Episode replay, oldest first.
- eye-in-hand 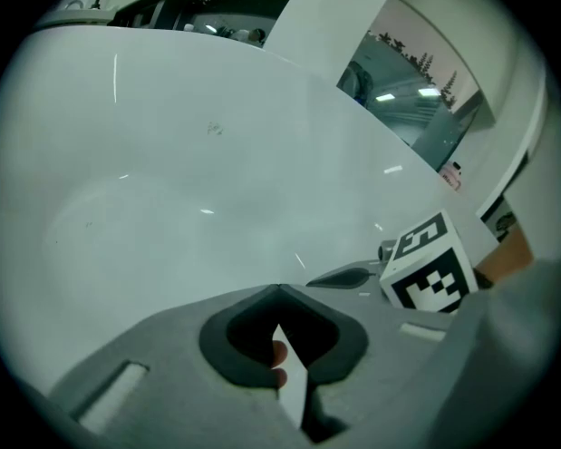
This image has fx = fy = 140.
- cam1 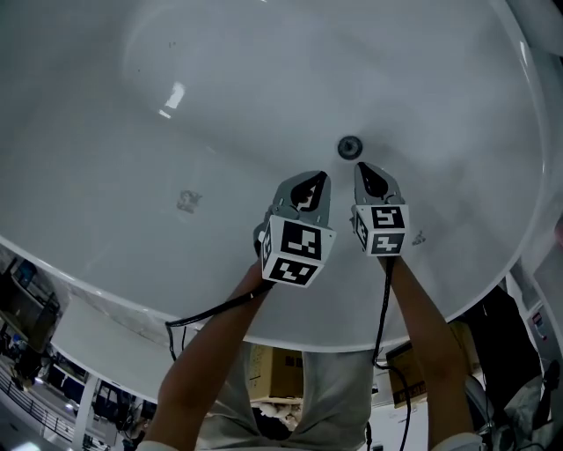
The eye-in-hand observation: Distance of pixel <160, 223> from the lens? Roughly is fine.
32 centimetres

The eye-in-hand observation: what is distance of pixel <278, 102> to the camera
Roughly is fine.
23 centimetres

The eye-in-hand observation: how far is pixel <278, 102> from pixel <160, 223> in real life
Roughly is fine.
43 centimetres

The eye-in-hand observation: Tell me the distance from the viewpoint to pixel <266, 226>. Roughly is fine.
36 centimetres

